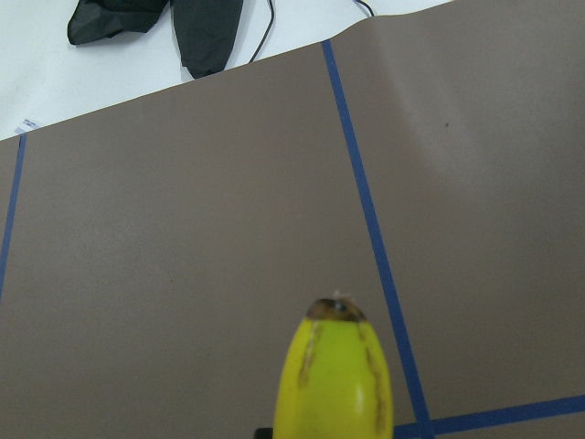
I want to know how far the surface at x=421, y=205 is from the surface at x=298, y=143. 13.9 cm
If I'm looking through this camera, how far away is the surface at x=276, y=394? 34.5 cm
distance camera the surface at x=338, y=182 40.4 cm
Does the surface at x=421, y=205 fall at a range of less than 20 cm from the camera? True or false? false
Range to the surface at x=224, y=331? 37.5 cm
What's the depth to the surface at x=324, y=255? 38.0 cm
